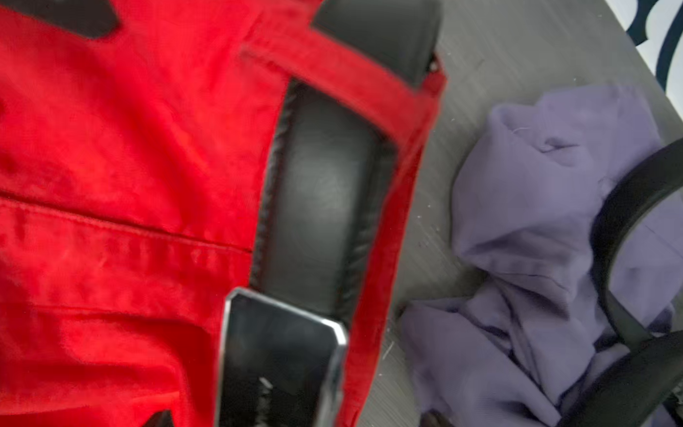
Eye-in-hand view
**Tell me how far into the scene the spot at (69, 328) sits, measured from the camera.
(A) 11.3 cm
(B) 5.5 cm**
A

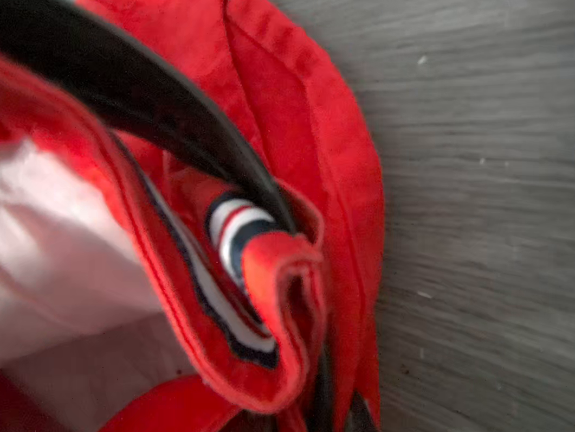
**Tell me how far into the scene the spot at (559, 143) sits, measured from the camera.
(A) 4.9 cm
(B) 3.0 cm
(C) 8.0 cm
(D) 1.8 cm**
C

